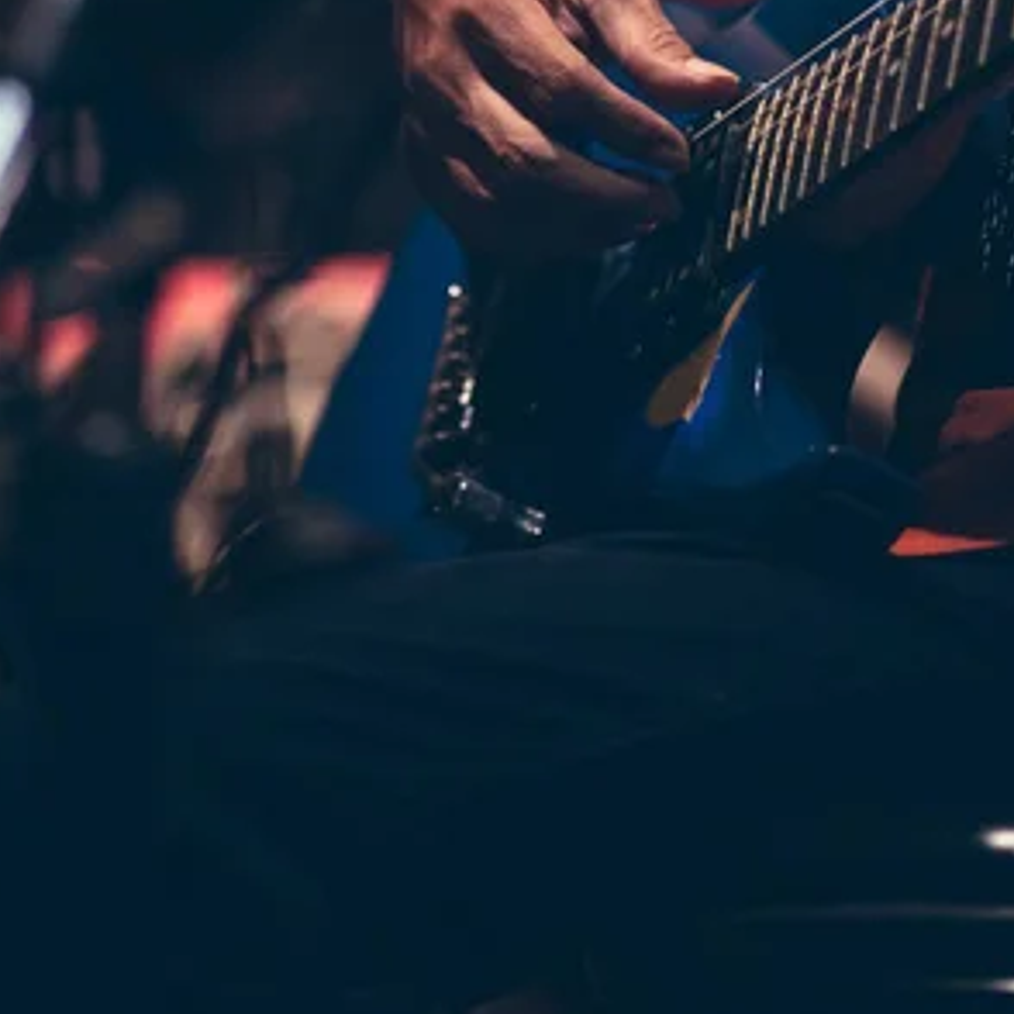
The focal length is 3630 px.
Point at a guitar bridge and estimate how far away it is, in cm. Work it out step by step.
Location: (463, 439)
Opposite edges: (450, 287), (488, 539)
Span in pixels = √((488 - 450)² + (539 - 287)²) = 255 px
Actual span ≈ 9.3 cm
Distance = focal length · actual span / span in pixels = 3630 · 9.3 / 255 = 132.4 cm
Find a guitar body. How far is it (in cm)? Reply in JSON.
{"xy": [794, 301], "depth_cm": 122.7}
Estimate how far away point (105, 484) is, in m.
0.929
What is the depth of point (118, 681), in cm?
95.3
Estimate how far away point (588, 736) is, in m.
1.121
